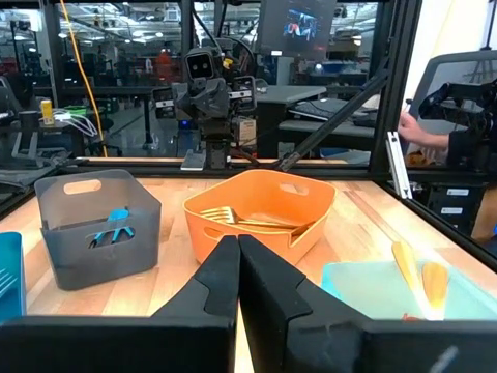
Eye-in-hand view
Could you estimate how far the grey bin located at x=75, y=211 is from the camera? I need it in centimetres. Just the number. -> 54.4
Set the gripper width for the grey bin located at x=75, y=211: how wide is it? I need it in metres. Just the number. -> 0.126
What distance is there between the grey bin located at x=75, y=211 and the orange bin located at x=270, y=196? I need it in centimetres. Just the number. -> 31.8
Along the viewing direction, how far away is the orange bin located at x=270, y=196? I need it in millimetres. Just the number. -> 543
